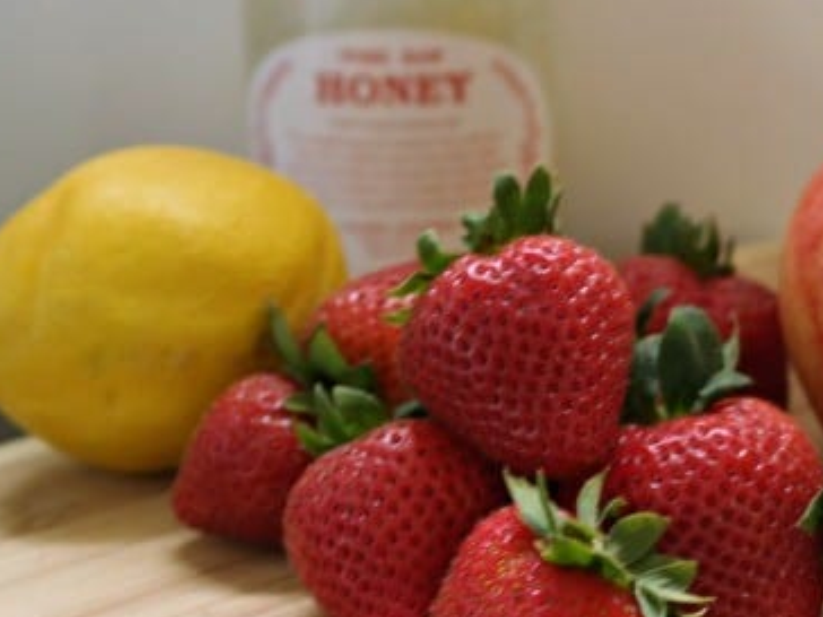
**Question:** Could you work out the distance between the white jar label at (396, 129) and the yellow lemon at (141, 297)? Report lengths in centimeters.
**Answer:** roughly 11.1 cm

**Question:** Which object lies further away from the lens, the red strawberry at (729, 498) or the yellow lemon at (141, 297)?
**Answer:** the yellow lemon

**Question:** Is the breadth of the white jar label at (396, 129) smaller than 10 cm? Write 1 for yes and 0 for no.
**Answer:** 1

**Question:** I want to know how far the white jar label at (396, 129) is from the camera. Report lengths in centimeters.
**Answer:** roughly 62.2 cm

